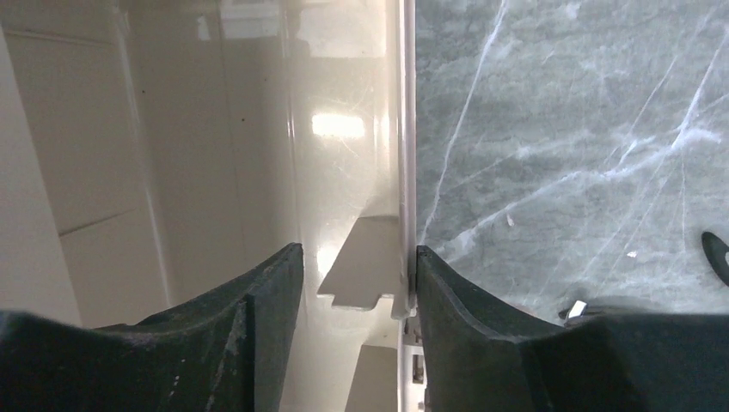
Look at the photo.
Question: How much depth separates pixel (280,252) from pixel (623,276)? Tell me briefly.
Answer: About 0.107 meters further away.

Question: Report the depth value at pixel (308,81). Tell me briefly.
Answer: Around 0.228 meters.

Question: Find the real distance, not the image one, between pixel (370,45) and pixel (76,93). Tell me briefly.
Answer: Approximately 0.174 meters.

